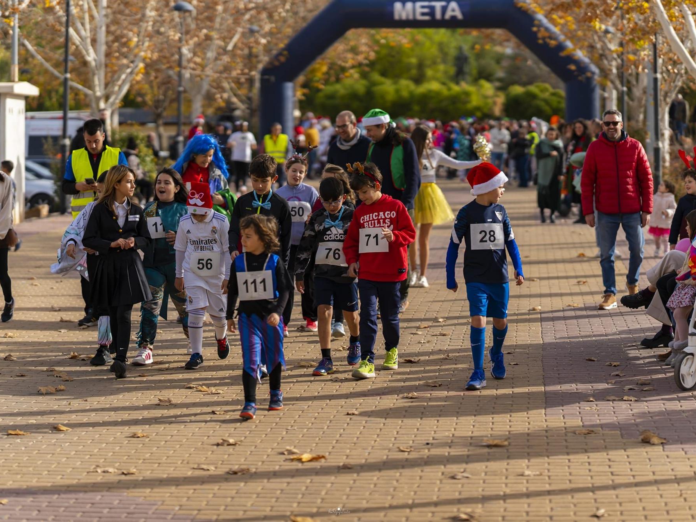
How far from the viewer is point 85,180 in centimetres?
2149

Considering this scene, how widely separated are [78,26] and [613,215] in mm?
37683

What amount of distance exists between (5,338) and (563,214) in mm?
26821

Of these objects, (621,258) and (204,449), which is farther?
(621,258)

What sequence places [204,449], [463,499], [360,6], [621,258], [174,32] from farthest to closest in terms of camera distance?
[174,32] → [360,6] → [621,258] → [204,449] → [463,499]

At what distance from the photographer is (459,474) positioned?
40.1 ft

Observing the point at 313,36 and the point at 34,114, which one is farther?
the point at 34,114

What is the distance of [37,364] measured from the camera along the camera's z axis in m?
18.8

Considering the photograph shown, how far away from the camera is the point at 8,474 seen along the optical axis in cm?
1260

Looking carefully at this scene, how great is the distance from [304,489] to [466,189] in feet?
174

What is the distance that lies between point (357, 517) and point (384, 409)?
450 centimetres

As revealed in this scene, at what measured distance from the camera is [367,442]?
13648mm

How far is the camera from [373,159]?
73.7 feet

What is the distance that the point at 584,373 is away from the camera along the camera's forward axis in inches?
685

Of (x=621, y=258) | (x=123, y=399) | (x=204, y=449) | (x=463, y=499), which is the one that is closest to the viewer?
(x=463, y=499)

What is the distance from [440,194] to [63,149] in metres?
24.5

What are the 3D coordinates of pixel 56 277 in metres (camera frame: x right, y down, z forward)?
(-3.90, 0.22, 30.34)

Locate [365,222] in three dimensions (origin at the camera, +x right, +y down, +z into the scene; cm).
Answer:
(13, -29, 1728)

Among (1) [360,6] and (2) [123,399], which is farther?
(1) [360,6]

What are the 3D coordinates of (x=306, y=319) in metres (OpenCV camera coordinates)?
(-0.40, 0.57, 21.90)

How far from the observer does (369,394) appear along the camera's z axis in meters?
16.3

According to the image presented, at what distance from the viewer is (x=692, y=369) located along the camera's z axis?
16.1m

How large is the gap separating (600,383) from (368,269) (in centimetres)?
200
